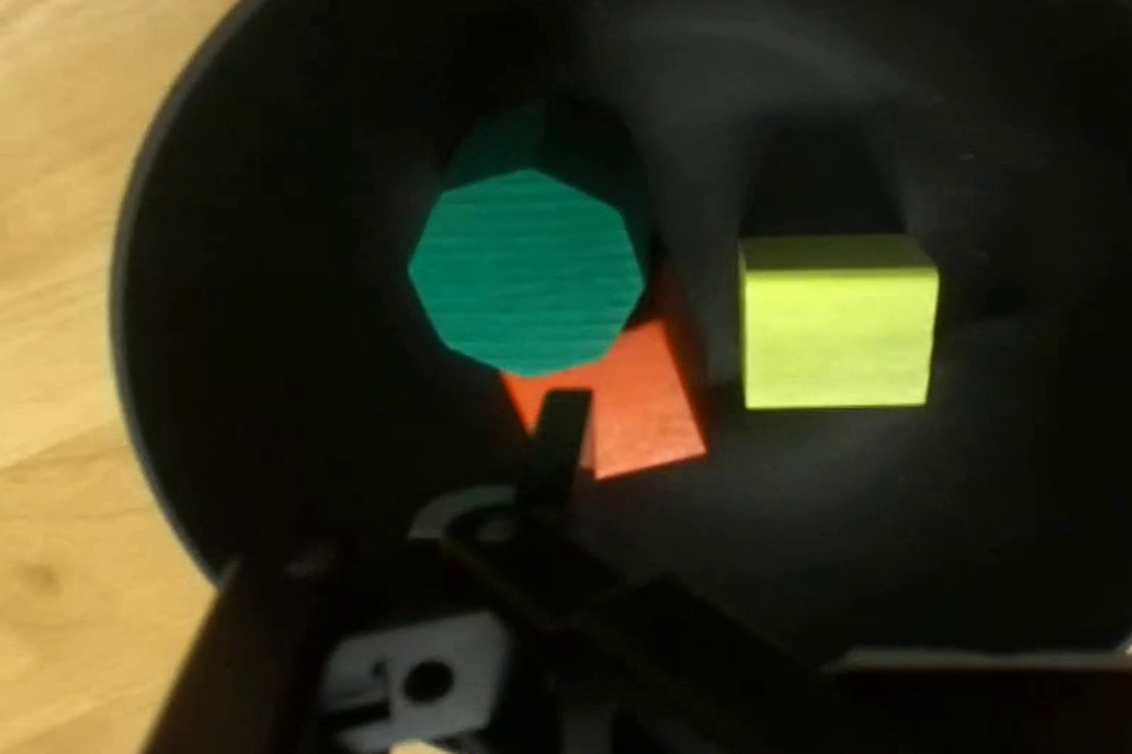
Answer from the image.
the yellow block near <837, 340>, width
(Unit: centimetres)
3.5 centimeters
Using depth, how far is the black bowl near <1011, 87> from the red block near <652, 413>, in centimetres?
8.7 centimeters
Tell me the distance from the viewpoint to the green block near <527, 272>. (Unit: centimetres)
17.3 centimeters
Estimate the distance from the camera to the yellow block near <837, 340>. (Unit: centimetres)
19.2 centimeters
